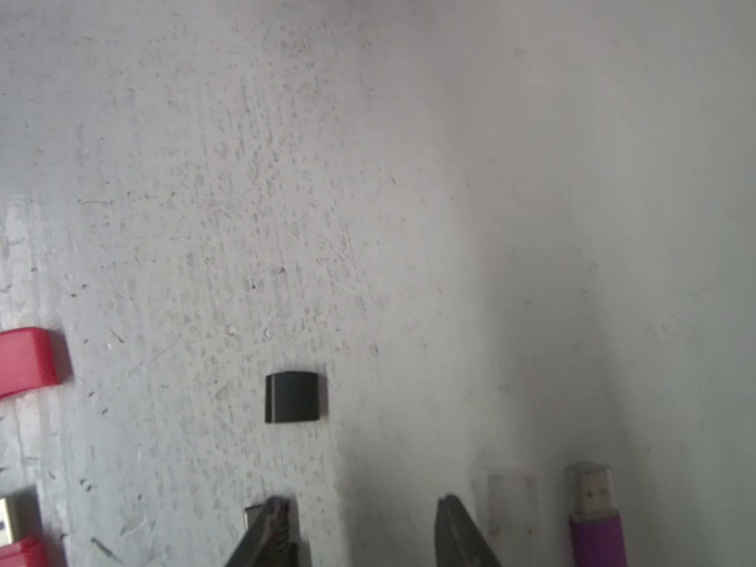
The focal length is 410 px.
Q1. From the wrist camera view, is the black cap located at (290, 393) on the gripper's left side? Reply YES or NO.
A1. YES

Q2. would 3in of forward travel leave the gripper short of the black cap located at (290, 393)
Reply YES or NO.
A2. NO

